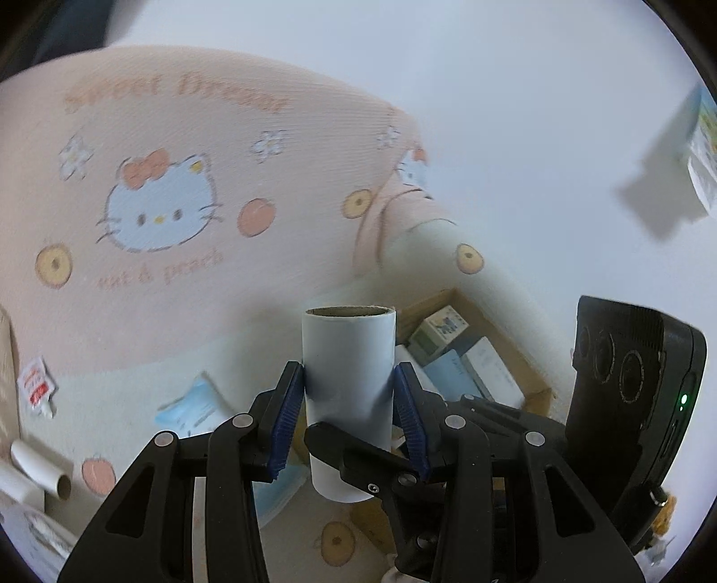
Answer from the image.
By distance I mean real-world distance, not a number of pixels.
line length point x=312, y=350 to point x=296, y=118: 0.41 m
farther target (the pale grey-white paper roll at pixel x=348, y=395, point x=487, y=288): point x=487, y=288
camera-nearest of point x=537, y=437 and point x=296, y=118: point x=537, y=437
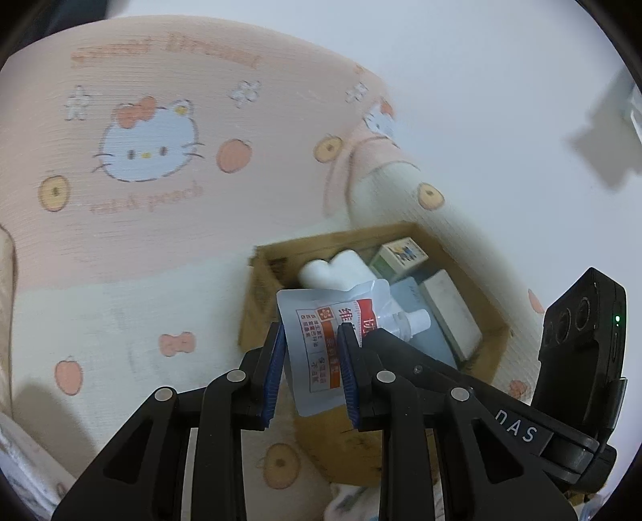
line length the pink bedspread at pixel x=169, y=168 to the spouted pouch at pixel x=321, y=345: 0.40 m
farther target (the pink bedspread at pixel x=169, y=168, the spouted pouch at pixel x=321, y=345): the pink bedspread
camera-nearest of point x=335, y=179 and point x=435, y=265: point x=435, y=265
